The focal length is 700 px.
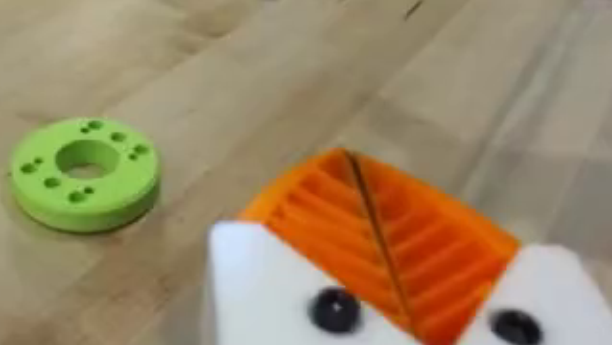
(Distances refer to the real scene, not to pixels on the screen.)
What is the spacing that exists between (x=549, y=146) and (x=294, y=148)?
0.186 meters

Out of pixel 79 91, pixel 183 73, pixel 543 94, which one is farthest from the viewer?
pixel 543 94

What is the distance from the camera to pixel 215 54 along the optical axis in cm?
55.8

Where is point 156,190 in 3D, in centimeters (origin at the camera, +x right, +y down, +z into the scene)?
(-8.9, 1.1, 41.0)

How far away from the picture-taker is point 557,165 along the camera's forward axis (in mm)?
517

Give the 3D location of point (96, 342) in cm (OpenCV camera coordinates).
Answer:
(-10.1, 8.3, 33.1)

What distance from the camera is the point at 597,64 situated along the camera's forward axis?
64.7 cm

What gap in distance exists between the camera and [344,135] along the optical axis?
0.502 m

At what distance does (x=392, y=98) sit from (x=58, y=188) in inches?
10.77

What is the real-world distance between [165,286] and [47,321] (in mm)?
64

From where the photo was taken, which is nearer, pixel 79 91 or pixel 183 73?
pixel 79 91

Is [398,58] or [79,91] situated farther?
[398,58]

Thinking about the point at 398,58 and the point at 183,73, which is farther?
the point at 398,58

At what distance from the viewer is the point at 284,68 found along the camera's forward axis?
560 millimetres

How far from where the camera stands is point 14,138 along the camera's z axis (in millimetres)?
434

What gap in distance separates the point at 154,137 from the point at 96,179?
80 millimetres

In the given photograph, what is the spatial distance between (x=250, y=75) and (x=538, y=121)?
216mm

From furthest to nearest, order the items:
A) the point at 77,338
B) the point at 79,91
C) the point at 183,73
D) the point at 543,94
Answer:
the point at 543,94 → the point at 183,73 → the point at 79,91 → the point at 77,338

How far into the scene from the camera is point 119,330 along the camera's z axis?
338 mm

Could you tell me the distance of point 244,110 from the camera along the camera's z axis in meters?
0.505

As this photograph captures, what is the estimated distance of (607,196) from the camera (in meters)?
0.499

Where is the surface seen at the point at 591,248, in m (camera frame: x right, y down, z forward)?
(0.166, 0.044, 0.456)

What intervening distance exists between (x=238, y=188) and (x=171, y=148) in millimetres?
56
